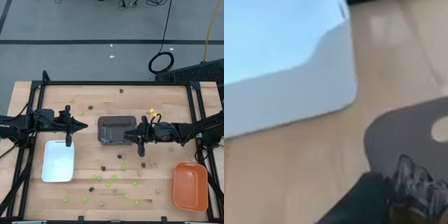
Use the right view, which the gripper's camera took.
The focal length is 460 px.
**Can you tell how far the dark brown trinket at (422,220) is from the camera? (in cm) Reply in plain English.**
The estimated depth of the dark brown trinket at (422,220) from the camera is 10.2 cm.

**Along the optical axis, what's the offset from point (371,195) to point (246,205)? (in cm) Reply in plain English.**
Behind point (371,195), at a greater camera distance, sits point (246,205), by 24.7 cm.

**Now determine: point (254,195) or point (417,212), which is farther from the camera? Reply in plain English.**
Of point (254,195) and point (417,212), the more distant from the viewpoint is point (254,195).

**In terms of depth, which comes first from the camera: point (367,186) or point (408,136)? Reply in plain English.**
Weighing point (367,186) against point (408,136) for camera distance, the nearer is point (367,186).

